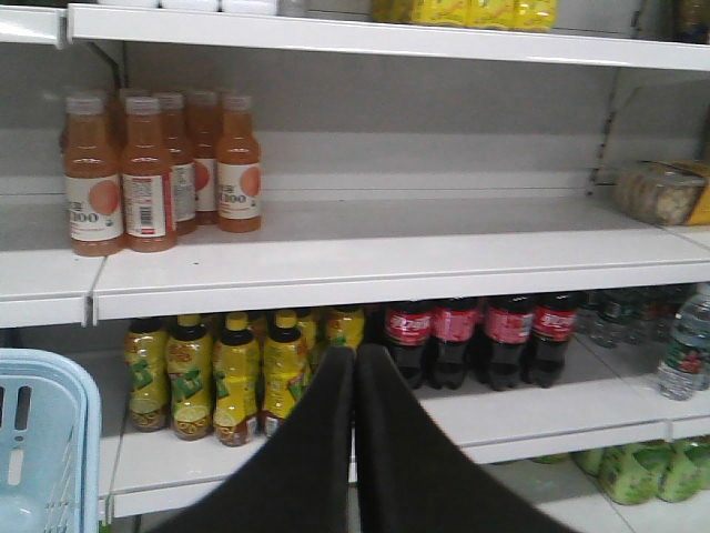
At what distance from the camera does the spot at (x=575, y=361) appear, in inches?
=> 43.4
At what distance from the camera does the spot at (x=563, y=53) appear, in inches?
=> 25.0
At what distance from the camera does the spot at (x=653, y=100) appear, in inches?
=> 42.8
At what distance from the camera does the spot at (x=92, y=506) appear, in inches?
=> 12.9
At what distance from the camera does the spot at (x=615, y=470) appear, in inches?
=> 42.5
